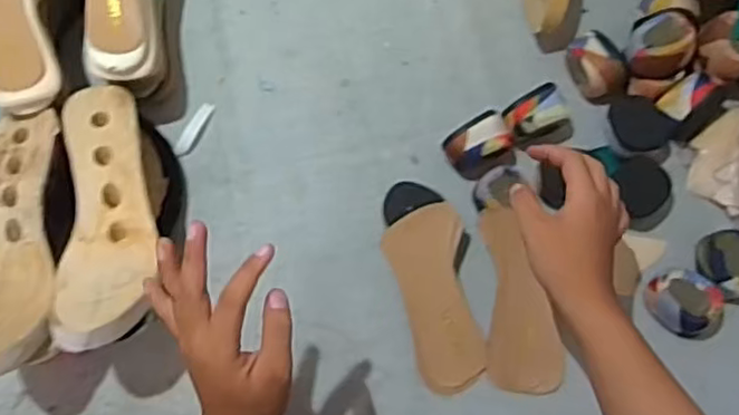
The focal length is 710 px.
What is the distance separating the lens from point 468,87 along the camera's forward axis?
0.718m

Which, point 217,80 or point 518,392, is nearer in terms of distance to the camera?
point 518,392

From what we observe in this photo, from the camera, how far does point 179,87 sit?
72.8cm

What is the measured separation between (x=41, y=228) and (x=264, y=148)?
22.1 centimetres

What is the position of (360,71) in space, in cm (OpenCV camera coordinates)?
(-1.0, -14.1, 73.8)

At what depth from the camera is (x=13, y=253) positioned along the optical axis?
593 mm

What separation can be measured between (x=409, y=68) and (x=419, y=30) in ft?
0.147

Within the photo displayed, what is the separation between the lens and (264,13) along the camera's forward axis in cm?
76.0

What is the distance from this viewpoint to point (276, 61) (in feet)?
2.445

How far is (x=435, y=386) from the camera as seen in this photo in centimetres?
63.1

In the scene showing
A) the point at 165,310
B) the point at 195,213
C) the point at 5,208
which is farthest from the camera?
the point at 195,213

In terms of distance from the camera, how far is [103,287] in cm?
56.7

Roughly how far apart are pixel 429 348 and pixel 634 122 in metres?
0.304

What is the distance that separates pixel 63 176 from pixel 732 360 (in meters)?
0.621

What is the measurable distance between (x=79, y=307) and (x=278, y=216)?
0.208 m

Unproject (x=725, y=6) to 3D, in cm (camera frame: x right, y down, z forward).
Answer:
(34.1, -19.3, 68.1)

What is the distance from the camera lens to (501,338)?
631mm

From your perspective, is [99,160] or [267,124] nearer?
[99,160]

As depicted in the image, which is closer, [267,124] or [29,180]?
[29,180]

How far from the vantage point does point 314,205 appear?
69.4 cm

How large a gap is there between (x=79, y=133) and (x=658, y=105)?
0.532 meters

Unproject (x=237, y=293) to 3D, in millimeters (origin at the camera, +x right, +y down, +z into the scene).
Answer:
(-80, 53, 432)

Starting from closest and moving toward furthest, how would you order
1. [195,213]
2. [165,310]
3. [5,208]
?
[165,310] < [5,208] < [195,213]
